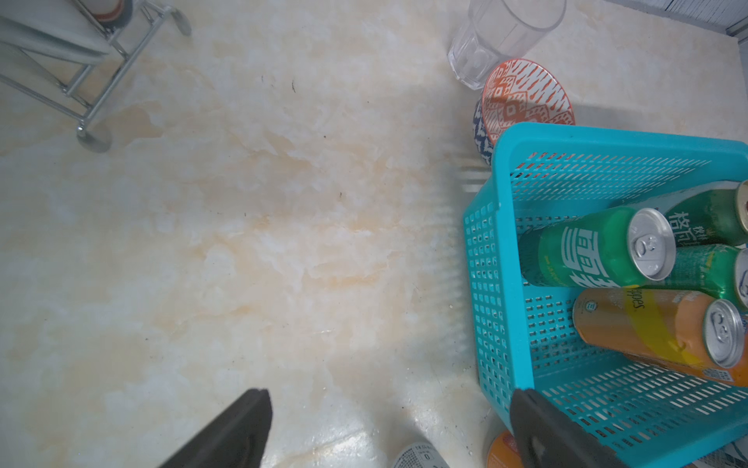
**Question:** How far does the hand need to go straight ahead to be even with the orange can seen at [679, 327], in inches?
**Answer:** 4.2

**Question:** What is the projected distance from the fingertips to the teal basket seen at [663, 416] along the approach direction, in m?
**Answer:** 0.090

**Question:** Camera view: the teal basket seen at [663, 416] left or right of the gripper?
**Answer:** right

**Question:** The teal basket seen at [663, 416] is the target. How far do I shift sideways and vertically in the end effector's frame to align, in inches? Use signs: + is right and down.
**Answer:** +10.6, +6.3

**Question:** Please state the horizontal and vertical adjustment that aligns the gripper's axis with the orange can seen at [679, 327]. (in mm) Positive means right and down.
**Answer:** +253, +70

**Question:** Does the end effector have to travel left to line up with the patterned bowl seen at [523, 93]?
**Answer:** No

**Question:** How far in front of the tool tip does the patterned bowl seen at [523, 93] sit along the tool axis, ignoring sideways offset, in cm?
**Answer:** 25.3

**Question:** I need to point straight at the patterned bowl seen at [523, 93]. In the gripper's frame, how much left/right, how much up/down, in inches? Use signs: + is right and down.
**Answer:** +5.9, -3.8

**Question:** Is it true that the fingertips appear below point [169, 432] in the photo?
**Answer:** No

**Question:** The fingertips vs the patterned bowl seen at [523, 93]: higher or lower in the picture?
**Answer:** Lower

